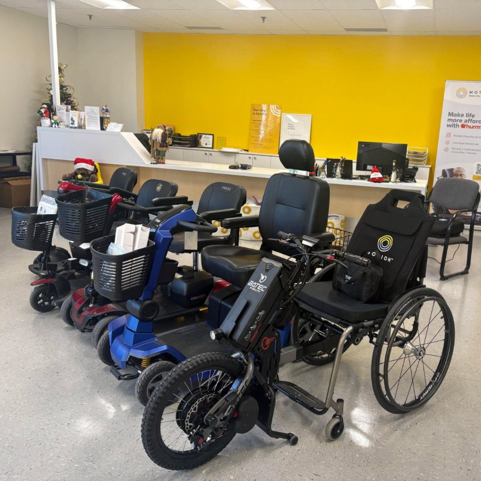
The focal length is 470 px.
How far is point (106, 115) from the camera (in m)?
5.816
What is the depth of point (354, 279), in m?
2.227
